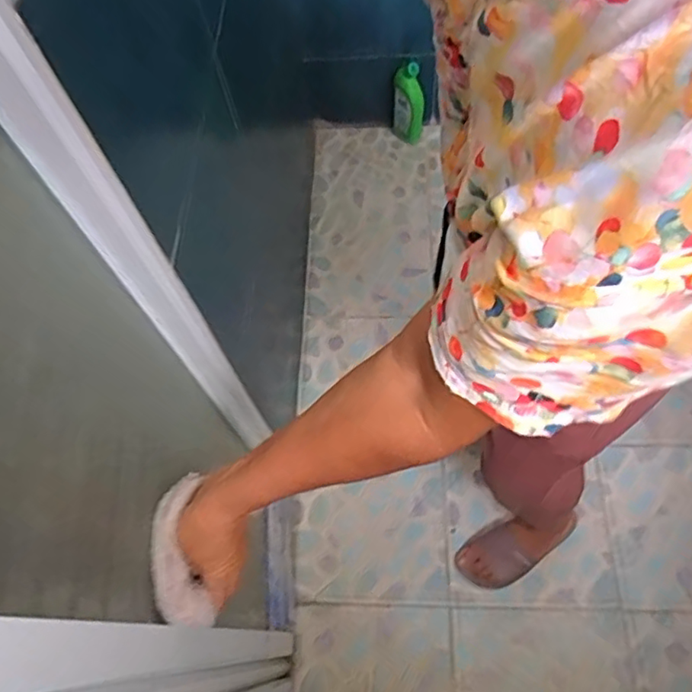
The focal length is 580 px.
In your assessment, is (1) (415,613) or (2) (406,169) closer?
(1) (415,613)

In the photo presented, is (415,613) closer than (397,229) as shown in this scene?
Yes

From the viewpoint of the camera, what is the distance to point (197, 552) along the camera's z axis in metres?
0.470

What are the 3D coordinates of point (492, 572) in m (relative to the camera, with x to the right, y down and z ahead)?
(0.259, 0.401, 1.017)

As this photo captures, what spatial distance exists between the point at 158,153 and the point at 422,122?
26.00 inches

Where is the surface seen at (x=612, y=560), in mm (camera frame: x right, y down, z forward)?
(487, 392, 1052)

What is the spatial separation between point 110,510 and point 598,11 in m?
0.403

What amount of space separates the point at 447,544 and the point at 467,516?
0.214 feet

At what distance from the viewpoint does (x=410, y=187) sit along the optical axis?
58.19 inches

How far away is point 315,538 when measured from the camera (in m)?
1.093

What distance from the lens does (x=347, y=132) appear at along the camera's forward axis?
1.548 metres

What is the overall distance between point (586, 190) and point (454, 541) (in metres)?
1.004

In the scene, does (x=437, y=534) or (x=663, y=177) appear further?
(x=437, y=534)

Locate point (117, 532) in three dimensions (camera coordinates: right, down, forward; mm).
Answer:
(-165, 134, 415)

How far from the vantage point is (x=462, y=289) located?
0.274 metres

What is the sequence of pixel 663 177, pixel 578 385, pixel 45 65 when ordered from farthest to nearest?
pixel 45 65 > pixel 578 385 > pixel 663 177

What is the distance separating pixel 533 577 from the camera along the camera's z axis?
103.4cm

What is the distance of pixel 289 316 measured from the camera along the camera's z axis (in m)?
1.304

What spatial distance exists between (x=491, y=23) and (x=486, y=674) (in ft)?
3.409

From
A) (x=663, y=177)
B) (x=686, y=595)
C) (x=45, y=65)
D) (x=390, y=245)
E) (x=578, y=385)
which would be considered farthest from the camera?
(x=390, y=245)

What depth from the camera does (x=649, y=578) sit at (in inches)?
40.43

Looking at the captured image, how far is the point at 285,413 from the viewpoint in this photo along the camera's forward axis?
1.194m

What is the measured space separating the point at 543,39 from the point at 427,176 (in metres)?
1.317
